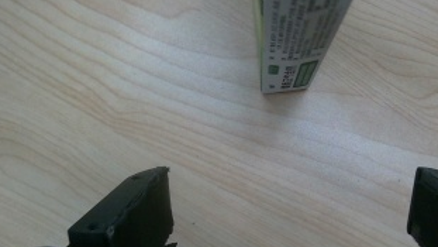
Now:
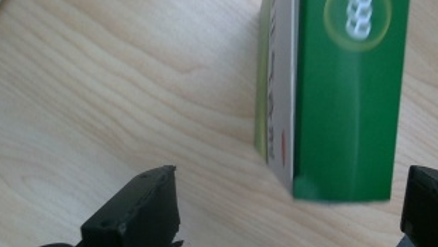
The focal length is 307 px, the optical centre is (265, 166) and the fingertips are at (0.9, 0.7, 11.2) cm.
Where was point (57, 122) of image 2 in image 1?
[32, 88]
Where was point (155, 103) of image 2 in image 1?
[141, 56]
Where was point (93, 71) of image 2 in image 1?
[72, 28]
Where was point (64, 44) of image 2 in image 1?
[40, 4]
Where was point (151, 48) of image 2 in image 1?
out of view
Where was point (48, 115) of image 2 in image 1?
[23, 81]
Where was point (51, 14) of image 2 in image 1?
out of view
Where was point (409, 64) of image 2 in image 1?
out of view
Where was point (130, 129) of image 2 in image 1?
[114, 87]
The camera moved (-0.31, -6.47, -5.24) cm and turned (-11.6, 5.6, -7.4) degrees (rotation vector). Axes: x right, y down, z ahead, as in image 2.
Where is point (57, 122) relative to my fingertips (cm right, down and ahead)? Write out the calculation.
In image 1: (32, 88)
Lens distortion: small
With the camera's turn undone = (32, 88) rotated by (11.6, -5.6, 7.4) degrees = (-26, -32)
Shift in y = -32 − 122 = -154 px
Pixels from centre = -32 − 166 = -198 px
Depth = (focal length × move down − pixels from centre × move ahead) / shift = (307 × (-6.47) − (-198) × (-5.24)) / (-154) = (-1986.29 − 1037.52) / (-154) = -3023.81 / (-154) = 19.6 cm
Right of the camera ≈ -13.4 cm
Down from the camera ≈ -2.9 cm
From the fingertips = (right, down, depth) − fingertips = (-13.4, -2.9, 19.6) − (0.9, 0.7, 11.2) = (-14.3, -3.6, 8.4) cm
If I closed now, would that point be between the fingertips? no
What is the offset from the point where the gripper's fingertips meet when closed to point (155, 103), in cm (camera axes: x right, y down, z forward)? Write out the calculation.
In image 1: (141, 56)
Lens distortion: small
With the camera's turn undone = (141, 56) rotated by (11.6, -5.6, 7.4) degrees = (111, -49)
Shift in y = -49 − 103 = -152 px
Pixels from centre = -49 − 166 = -215 px
Depth = (focal length × move down − pixels from centre × move ahead) / shift = (307 × (-6.47) − (-215) × (-5.24)) / (-152) = (-1986.29 − 1126.6) / (-152) = -3112.89 / (-152) = 20.5 cm
Right of the camera = (x − centre x) × depth / focal length = (155 − 265) × 20.5 / 307 = -7.3 cm
Down from the camera = (y − centre y) × depth / focal length = (103 − 166) × 20.5 / 307 = -4.2 cm
From the fingertips = (right, down, depth) − fingertips = (-7.3, -4.2, 20.5) − (0.9, 0.7, 11.2) = (-8.2, -4.9, 9.3) cm
If I closed now, would that point be between the fingertips? no
